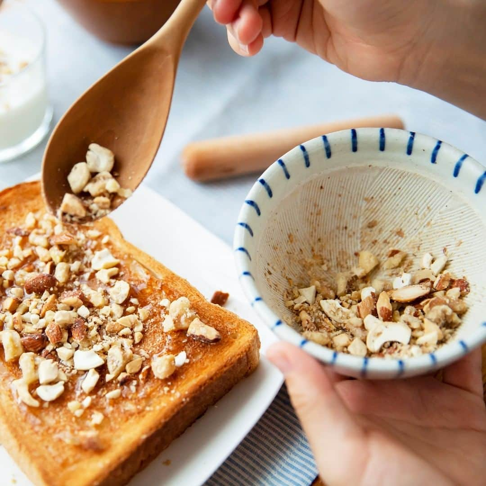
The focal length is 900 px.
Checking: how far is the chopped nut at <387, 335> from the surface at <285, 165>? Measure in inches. It comes to 3.4 in.
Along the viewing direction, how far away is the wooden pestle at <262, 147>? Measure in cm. It's 55.1 cm away.
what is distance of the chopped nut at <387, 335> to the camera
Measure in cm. Depth: 38.3 cm.
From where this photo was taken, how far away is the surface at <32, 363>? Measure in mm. Looks like 431 mm.
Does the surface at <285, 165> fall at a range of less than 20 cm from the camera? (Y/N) N
